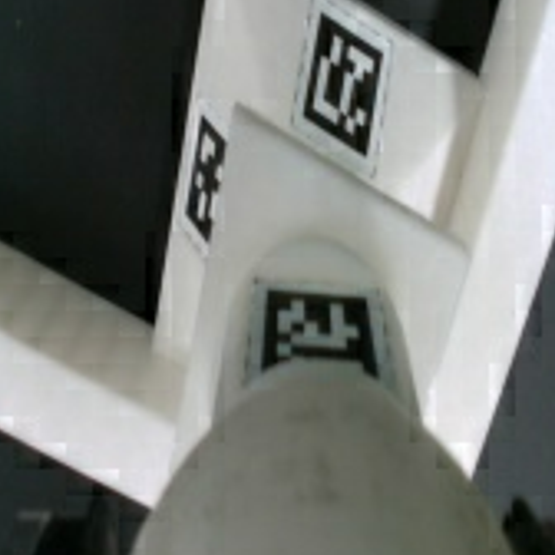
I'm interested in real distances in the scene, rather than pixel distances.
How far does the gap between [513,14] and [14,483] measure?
0.204 metres

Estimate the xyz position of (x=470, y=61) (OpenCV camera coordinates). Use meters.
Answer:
(0.062, -0.039, 0.168)

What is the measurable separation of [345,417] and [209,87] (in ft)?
0.358

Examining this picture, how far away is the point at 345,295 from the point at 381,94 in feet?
0.208

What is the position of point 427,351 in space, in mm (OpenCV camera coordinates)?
(35, 10, 121)

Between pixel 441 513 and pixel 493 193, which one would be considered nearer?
pixel 441 513

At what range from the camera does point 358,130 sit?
152 millimetres

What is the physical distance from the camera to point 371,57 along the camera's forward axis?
0.510 ft

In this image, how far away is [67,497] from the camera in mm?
211

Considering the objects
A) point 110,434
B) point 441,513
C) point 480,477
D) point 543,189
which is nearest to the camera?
point 441,513

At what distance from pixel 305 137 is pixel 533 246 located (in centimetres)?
6.7

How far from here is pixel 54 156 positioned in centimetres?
17.9

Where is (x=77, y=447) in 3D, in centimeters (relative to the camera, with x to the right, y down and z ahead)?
(-6.5, 3.1, 17.0)

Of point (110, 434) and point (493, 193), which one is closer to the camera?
point (493, 193)

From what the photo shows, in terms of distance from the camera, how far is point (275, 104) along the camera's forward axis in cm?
15.0

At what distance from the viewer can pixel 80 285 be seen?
0.189 metres

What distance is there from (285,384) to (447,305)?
0.064 meters

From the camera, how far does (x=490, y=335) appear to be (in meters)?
0.156

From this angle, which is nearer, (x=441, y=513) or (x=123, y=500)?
(x=441, y=513)

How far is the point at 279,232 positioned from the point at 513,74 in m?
0.078

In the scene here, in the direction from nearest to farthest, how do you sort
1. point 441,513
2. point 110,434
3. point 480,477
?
point 441,513 < point 110,434 < point 480,477

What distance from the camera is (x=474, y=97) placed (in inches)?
6.34

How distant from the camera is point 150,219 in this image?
183mm
